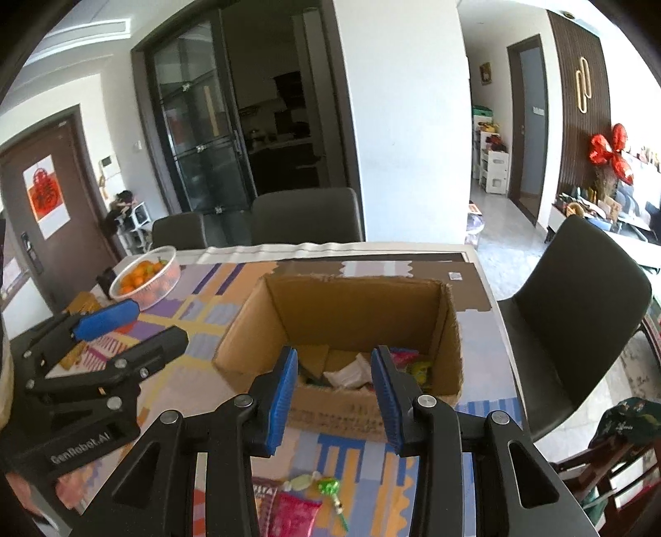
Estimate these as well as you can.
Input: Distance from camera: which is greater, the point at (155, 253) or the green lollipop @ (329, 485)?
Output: I think the point at (155, 253).
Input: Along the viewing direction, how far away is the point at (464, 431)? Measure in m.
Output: 0.065 meters, roughly.
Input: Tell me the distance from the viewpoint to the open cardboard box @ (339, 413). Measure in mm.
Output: Maybe 220 millimeters.
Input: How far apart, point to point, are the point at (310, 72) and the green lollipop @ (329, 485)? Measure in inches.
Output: Looks like 69.6 inches.
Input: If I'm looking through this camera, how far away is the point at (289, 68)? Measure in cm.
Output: About 245.0 centimeters.
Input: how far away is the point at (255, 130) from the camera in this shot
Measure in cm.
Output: The depth is 320.4 centimeters.
